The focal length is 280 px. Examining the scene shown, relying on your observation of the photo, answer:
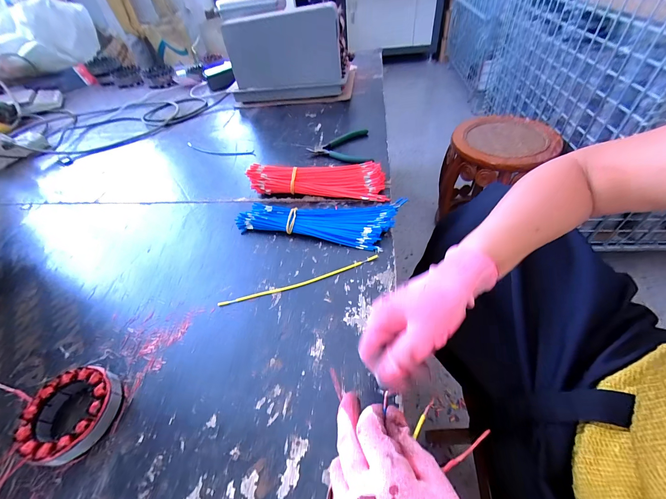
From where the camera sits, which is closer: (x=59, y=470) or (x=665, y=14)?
(x=59, y=470)

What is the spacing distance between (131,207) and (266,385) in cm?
45.9

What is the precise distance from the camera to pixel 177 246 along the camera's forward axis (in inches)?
18.85

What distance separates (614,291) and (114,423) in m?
0.622

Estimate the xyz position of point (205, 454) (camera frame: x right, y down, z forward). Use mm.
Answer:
(-124, 199, 275)

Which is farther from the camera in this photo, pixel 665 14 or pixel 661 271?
pixel 661 271

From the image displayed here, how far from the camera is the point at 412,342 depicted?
23.5cm

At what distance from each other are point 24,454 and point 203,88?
40.81 inches

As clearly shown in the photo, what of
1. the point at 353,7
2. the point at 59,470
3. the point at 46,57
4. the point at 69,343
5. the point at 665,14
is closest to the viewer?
the point at 59,470

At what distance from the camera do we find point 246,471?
10.33 inches

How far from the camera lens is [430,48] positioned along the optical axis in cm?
223.1

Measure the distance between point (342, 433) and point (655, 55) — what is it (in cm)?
99.8

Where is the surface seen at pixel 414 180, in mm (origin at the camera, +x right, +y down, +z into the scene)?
(402, -344, 1405)

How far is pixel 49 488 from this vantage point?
10.69 inches

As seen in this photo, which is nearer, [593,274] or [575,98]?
[593,274]

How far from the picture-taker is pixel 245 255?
447 mm

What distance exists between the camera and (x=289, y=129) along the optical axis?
72.5 centimetres

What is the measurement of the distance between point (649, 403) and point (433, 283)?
211mm

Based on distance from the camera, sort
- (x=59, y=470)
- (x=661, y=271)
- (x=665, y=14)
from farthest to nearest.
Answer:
1. (x=661, y=271)
2. (x=665, y=14)
3. (x=59, y=470)

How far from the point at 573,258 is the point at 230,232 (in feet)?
1.716

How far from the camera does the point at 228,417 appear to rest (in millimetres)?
294

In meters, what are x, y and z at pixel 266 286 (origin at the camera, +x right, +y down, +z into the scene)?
(-0.094, 0.053, 0.402)

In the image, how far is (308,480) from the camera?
0.826 ft
